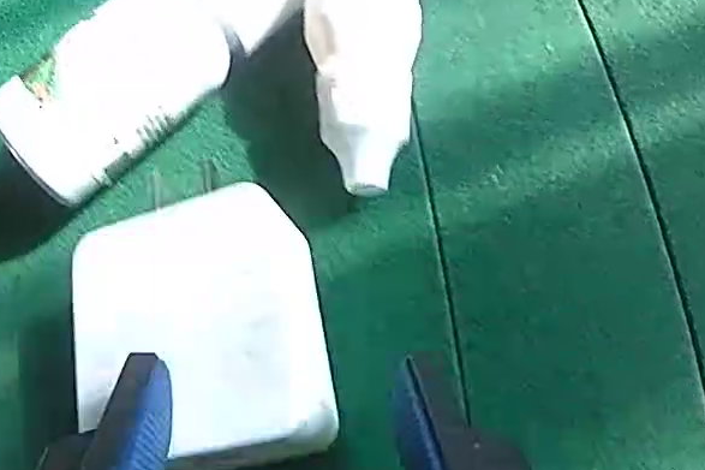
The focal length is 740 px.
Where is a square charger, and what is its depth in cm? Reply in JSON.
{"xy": [201, 321], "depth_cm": 13.5}
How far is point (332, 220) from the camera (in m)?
0.166
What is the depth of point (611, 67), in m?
0.165
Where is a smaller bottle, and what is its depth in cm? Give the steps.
Position in the image: (363, 57)
Opposite edges: (312, 56), (419, 53)
Size in the image = √((419 − 312)² + (56 − 53)²) = 107 px
Actual size ≈ 2.4 cm
Depth = focal length × actual size / size in the image = 740 × 2.4 / 107 = 16.6 cm
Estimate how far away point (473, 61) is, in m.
0.176
